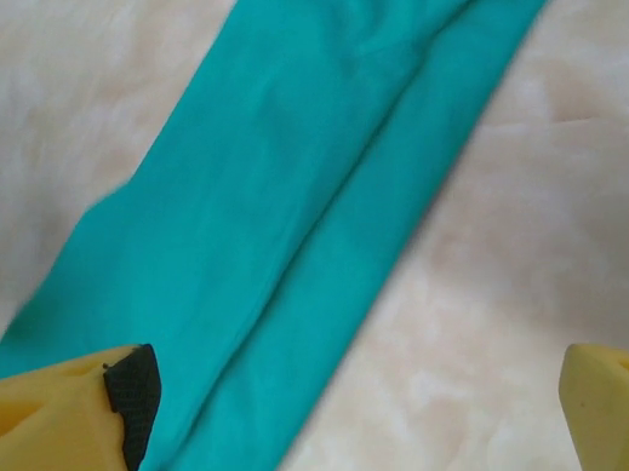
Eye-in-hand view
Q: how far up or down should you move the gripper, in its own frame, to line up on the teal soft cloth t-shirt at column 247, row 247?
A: down: 62 millimeters
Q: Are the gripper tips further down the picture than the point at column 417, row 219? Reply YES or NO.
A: YES
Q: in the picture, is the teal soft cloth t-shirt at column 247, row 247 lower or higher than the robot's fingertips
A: higher
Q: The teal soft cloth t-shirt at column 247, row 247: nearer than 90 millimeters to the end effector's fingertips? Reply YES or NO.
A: NO
